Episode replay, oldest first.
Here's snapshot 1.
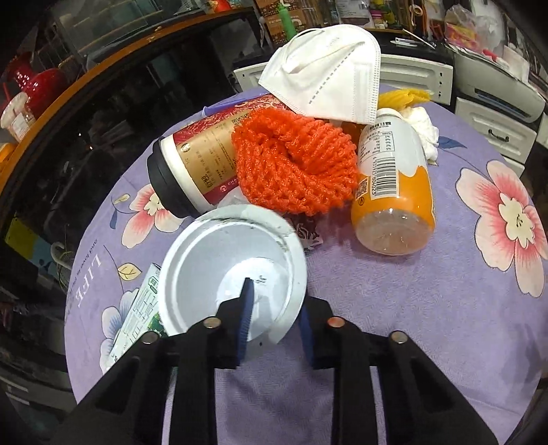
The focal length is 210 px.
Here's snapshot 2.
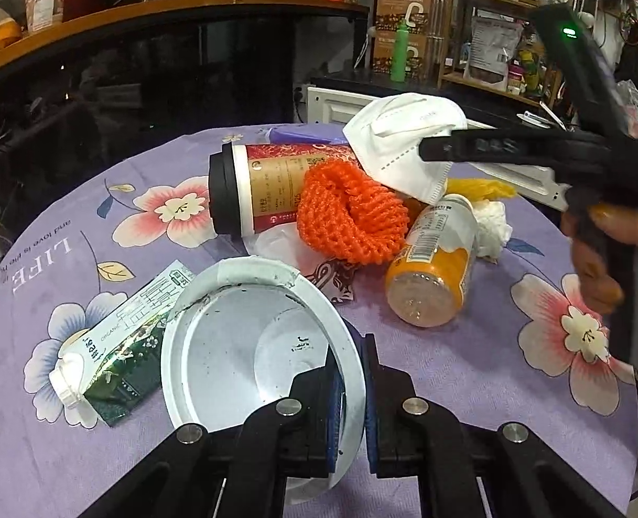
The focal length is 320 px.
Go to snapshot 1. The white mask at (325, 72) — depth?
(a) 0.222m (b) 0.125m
b
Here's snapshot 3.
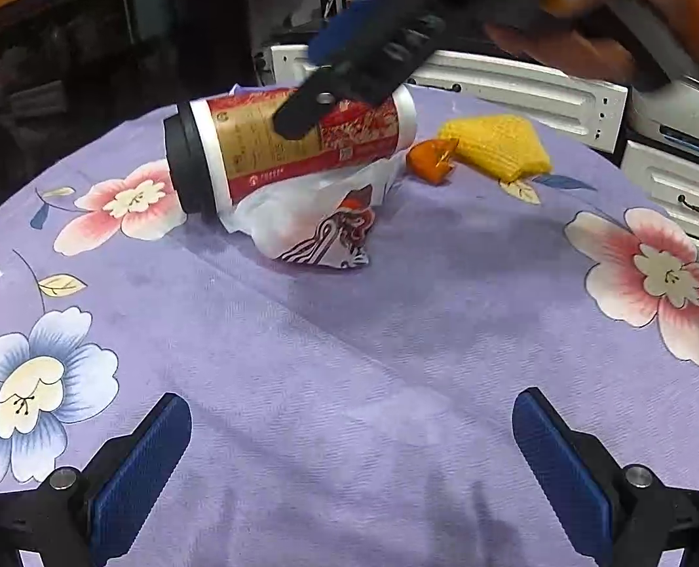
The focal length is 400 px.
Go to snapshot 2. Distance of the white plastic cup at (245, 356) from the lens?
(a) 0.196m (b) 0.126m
b
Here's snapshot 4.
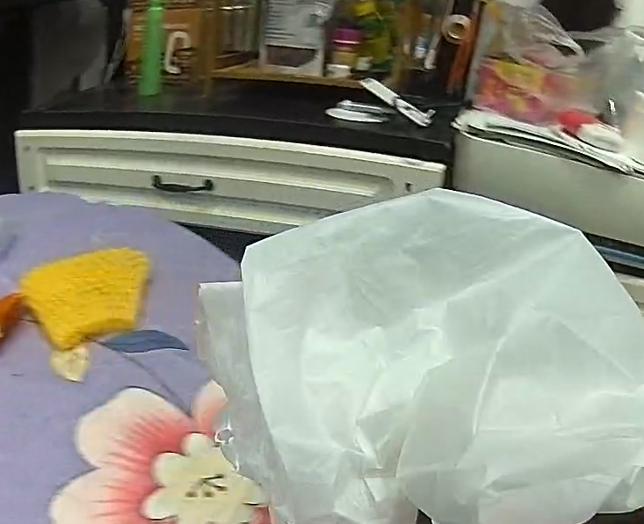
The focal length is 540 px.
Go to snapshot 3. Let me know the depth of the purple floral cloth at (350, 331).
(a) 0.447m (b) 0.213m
b
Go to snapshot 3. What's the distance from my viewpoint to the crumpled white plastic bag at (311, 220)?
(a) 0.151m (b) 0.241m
b
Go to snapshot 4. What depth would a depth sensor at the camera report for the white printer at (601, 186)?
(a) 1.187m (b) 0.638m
b
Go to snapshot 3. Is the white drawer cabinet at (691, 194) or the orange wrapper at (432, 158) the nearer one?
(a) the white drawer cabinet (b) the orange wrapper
b
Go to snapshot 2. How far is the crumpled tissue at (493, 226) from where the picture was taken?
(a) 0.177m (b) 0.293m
b
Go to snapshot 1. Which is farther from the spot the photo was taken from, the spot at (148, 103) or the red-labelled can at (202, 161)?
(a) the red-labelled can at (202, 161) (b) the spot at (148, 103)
b
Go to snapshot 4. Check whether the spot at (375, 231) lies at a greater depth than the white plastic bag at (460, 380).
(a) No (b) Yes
b
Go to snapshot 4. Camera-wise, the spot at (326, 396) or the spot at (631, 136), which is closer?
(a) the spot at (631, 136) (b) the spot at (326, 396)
b
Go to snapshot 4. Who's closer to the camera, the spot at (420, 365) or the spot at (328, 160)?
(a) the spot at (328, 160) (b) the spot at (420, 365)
b
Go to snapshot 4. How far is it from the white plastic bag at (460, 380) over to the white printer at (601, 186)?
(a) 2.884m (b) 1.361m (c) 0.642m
c
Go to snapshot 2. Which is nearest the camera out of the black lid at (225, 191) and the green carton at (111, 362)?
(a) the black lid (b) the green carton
b
